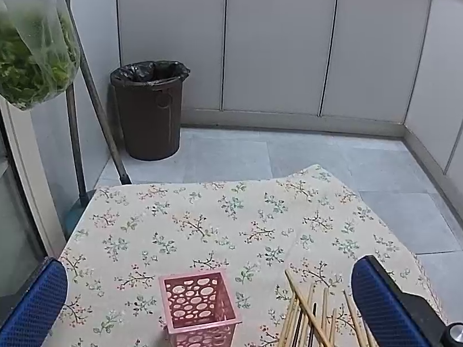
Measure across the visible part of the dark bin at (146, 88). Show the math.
Actual size ≈ 36.6 cm
Opposite edges: (149, 61), (149, 159)
Size in pixels = 159 - 61 = 98 px
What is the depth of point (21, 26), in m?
0.277
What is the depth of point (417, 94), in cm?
125.4
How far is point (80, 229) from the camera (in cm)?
57.9
